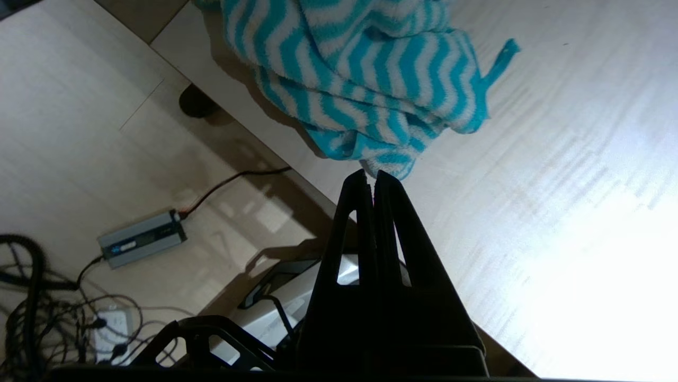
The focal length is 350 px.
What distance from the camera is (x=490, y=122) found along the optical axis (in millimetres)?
308

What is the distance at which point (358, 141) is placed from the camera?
0.829 ft

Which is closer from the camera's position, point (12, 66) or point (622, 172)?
point (622, 172)

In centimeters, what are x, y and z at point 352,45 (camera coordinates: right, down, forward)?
(0.7, -9.1, 20.8)

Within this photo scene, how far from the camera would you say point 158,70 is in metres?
0.940

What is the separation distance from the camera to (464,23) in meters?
0.296

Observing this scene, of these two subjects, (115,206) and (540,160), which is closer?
(540,160)

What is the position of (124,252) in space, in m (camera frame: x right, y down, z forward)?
(-0.607, 0.157, 0.955)

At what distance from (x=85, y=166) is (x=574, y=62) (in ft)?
3.700

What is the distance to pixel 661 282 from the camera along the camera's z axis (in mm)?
353

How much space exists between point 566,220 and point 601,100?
120 millimetres

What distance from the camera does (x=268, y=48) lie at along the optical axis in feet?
0.647

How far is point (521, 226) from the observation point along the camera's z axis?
321mm

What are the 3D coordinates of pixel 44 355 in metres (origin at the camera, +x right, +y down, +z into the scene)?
(-0.853, 0.455, 0.976)

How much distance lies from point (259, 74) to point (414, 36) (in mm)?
106

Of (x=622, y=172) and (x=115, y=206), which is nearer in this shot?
(x=622, y=172)

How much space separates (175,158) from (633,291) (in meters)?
1.011

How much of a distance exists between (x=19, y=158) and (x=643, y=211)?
132.9 centimetres

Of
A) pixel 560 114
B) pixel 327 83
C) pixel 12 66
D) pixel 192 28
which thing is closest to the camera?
pixel 327 83

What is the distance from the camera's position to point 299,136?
0.930 ft

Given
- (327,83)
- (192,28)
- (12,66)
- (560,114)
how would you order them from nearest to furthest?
(327,83) < (192,28) < (560,114) < (12,66)

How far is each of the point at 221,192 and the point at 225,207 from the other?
0.148 feet

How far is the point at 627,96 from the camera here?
1.080 ft
